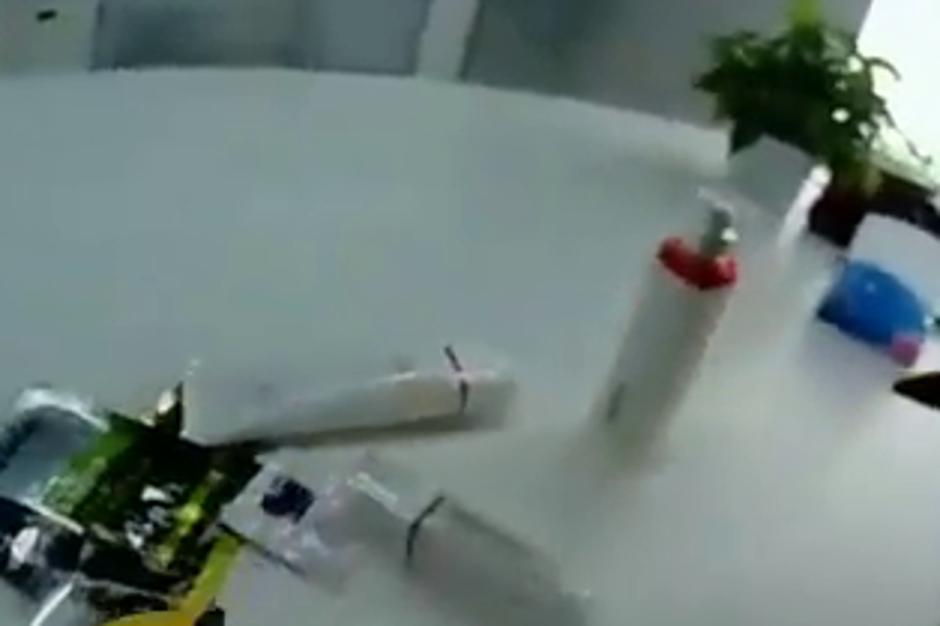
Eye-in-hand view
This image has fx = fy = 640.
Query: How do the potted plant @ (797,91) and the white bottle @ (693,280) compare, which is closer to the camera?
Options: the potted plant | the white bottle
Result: the white bottle
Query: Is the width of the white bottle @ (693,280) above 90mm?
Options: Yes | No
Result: No
